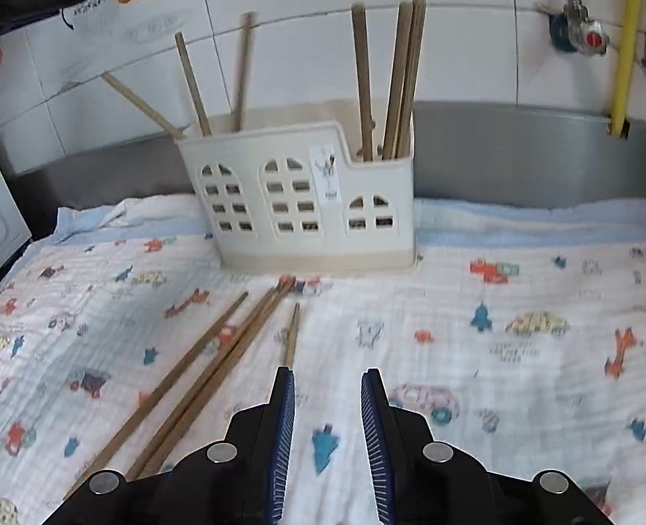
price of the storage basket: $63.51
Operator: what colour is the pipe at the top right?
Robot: yellow
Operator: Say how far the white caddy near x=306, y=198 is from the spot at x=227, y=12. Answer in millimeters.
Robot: Approximately 254 mm.
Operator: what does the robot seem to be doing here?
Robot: it looks like it's picking up sticks and putting them in the basket.
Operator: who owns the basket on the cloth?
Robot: i can't tell who owns it from the photo.
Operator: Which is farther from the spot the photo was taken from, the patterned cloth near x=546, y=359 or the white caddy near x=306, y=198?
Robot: The white caddy.
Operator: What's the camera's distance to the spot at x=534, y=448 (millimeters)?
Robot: Approximately 188 mm.
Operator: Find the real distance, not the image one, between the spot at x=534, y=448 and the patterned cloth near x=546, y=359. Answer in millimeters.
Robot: Approximately 72 mm.
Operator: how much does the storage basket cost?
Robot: the storage basket costs $63.51.
